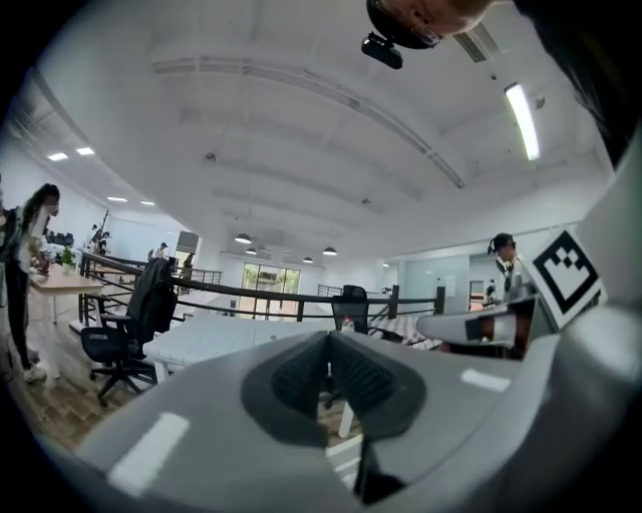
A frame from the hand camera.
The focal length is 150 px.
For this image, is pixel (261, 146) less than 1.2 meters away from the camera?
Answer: no
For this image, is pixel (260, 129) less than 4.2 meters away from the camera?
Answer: yes
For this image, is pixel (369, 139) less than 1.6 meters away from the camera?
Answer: no
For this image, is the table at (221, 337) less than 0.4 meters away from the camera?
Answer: no
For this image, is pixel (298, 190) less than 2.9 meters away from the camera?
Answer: no
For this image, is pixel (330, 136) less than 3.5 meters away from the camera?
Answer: yes
